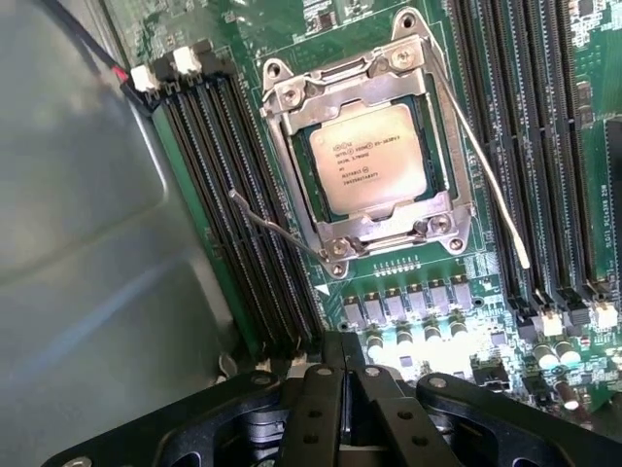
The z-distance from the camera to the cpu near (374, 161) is 15.9 centimeters.
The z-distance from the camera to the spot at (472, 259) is 17.4 centimeters.
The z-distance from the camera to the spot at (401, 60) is 14.6 centimeters.
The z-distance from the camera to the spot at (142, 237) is 15.9 centimeters.
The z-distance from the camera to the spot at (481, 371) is 19.1 centimeters.
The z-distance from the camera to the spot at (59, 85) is 13.5 centimeters.
